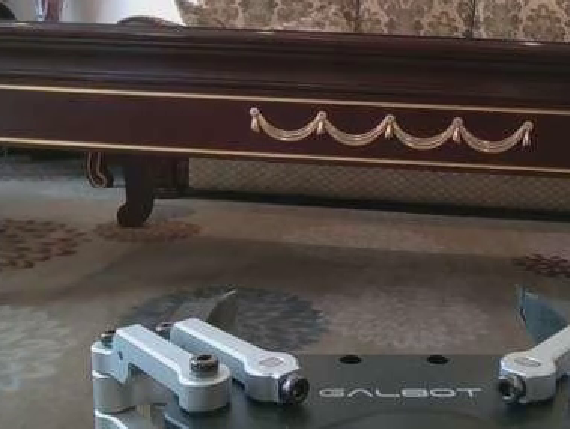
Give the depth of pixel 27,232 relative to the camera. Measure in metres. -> 1.70
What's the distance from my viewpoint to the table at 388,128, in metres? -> 0.93
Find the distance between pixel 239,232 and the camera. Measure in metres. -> 1.76
